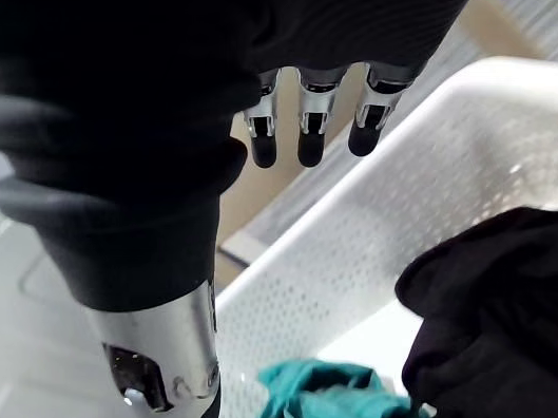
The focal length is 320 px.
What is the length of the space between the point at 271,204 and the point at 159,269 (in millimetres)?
290

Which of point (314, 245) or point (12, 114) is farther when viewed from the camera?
point (314, 245)

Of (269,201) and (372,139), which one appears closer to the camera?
(372,139)

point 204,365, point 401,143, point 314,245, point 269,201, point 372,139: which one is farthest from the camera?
point 269,201

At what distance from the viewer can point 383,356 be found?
11.33 inches

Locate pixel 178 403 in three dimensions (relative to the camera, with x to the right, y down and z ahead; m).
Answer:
(-0.021, 0.041, 0.065)

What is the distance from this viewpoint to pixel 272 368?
0.321 meters

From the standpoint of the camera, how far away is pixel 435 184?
253 millimetres

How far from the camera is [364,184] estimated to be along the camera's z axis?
25.2cm

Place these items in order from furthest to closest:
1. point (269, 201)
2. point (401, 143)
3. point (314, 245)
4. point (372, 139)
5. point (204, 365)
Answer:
point (269, 201) → point (314, 245) → point (401, 143) → point (372, 139) → point (204, 365)

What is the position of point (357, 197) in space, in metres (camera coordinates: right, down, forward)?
(0.062, -0.009, 0.258)

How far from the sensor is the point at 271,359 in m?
0.326

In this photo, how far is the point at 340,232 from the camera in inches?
10.79

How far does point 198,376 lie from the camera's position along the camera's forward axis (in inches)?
2.55

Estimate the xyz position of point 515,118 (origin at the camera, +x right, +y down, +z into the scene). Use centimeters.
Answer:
(14.7, -5.6, 20.5)

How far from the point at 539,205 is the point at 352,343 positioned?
195 mm

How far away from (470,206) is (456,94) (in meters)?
0.089

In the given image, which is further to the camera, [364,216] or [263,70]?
[364,216]

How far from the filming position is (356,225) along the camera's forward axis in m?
0.271

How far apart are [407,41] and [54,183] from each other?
72 millimetres

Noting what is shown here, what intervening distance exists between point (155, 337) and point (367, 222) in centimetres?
23.4

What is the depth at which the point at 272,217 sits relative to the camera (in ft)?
1.139

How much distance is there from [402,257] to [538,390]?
0.140m
